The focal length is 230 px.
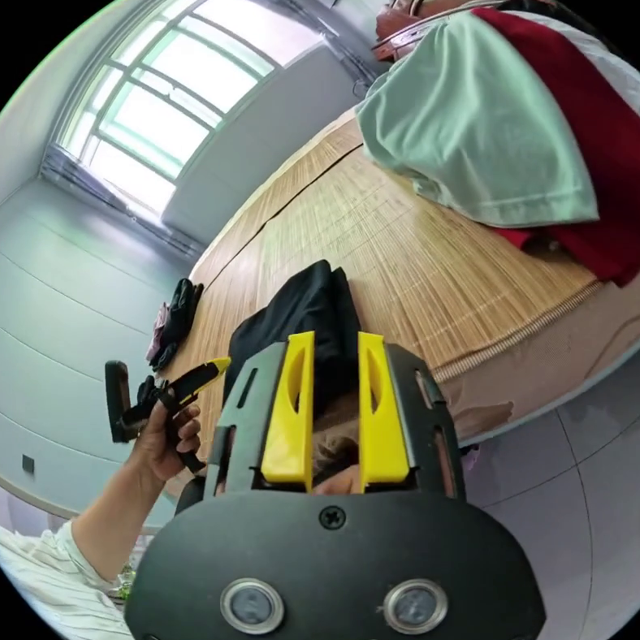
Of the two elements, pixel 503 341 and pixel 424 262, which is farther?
pixel 424 262

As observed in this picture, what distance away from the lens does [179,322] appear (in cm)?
124.7

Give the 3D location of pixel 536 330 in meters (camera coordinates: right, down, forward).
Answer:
(0.242, 0.004, 0.184)

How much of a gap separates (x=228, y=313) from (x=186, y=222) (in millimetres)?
3033

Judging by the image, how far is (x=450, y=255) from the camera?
1.024 feet

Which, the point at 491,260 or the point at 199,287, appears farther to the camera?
the point at 199,287

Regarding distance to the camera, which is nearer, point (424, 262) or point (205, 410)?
point (424, 262)

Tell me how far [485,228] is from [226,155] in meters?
3.24

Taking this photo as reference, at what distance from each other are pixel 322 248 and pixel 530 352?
52.2 centimetres

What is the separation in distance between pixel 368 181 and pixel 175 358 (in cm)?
146.2

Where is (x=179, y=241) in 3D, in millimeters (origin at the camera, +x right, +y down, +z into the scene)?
(-2124, -1225, 3005)

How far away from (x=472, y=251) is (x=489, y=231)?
0.05m

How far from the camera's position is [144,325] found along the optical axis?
2.40m

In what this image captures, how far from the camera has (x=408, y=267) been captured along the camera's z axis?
36.1 cm

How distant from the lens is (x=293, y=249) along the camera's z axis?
728 millimetres

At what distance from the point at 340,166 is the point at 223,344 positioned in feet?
2.77

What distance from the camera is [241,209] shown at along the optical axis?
203.3 centimetres

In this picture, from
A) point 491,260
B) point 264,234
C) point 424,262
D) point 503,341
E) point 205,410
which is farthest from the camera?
point 264,234

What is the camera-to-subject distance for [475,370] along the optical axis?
22.5cm

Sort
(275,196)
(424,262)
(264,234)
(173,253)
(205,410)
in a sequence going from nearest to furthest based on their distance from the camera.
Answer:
(424,262) → (205,410) → (264,234) → (275,196) → (173,253)

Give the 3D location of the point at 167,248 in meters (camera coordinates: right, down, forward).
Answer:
(-2.362, -1.168, 3.042)

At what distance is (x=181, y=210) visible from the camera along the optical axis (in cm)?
283.5

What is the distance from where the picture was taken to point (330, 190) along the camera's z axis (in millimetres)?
778
